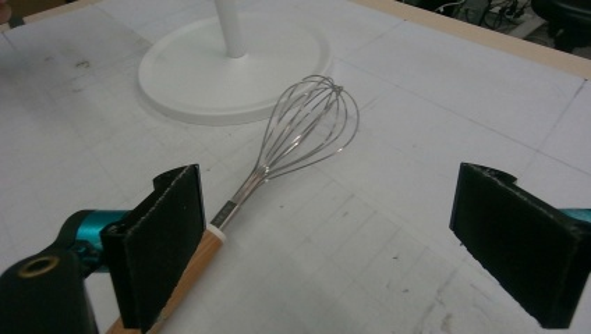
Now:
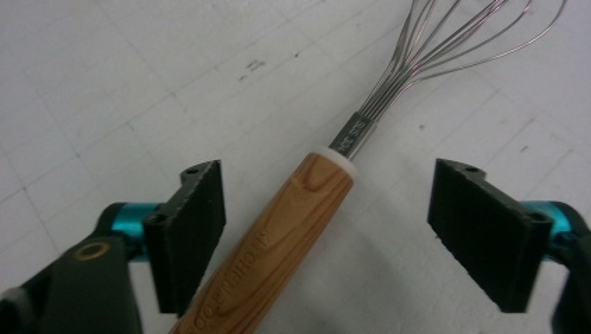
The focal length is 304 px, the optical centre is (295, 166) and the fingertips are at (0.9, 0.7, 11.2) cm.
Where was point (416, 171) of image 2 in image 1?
[274, 234]
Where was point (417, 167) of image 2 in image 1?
[275, 232]
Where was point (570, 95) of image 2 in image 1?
[377, 178]
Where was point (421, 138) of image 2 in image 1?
[280, 213]
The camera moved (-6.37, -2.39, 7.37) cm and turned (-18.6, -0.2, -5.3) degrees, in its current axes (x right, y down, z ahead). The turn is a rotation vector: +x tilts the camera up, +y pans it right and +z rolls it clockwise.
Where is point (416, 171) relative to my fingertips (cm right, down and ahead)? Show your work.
In image 1: (274, 234)
Lens distortion: small
Without the rotation = (274, 234) rotated by (18.6, 0.2, 5.3) degrees = (274, 132)
Parallax in x = 274 − 416 = -142 px
Pixels from centre = 274 − 295 = -21 px
Depth = (focal length × move right − pixels from centre × move ahead) ÷ parallax = (304 × (-6.37) − (-21) × 7.37) ÷ (-142) = (-1936.48 − (-154.77)) ÷ (-142) = -1781.71 ÷ (-142) = 12.5 cm
Right of the camera = (x − centre x) × depth ÷ focal length = (416 − 295) × 12.5 ÷ 304 = 5.0 cm
Down from the camera = (y − centre y) × depth ÷ focal length = (171 − 166) × 12.5 ÷ 304 = 0.2 cm
Offset = (right, down, depth) − fingertips = (5.0, 0.2, 12.5) − (0.9, 0.7, 11.2) = (4.1, -0.5, 1.3) cm
If I closed now, would that point be between the fingertips? maybe
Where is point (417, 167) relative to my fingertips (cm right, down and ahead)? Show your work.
In image 1: (275, 232)
Lens distortion: small
Without the rotation = (275, 232) rotated by (18.6, 0.2, 5.3) degrees = (275, 130)
Parallax in x = 275 − 417 = -142 px
Pixels from centre = 275 − 295 = -20 px
Depth = (focal length × move right − pixels from centre × move ahead) ÷ parallax = (304 × (-6.37) − (-20) × 7.37) ÷ (-142) = (-1936.48 − (-147.4)) ÷ (-142) = -1789.08 ÷ (-142) = 12.6 cm
Right of the camera = (x − centre x) × depth ÷ focal length = (417 − 295) × 12.6 ÷ 304 = 5.1 cm
Down from the camera = (y − centre y) × depth ÷ focal length = (167 − 166) × 12.6 ÷ 304 = 0.0 cm
Offset = (right, down, depth) − fingertips = (5.1, 0.0, 12.6) − (0.9, 0.7, 11.2) = (4.2, -0.7, 1.4) cm
If I closed now, would that point be between the fingertips? maybe
